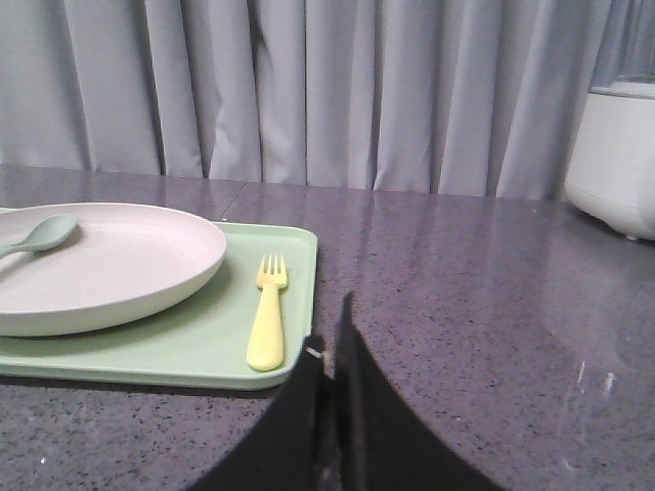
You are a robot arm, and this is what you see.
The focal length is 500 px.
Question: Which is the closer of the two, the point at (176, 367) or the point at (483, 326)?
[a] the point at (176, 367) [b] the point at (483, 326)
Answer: a

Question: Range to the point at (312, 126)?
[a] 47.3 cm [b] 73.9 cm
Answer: b

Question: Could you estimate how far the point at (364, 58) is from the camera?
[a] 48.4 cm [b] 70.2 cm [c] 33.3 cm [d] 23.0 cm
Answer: b

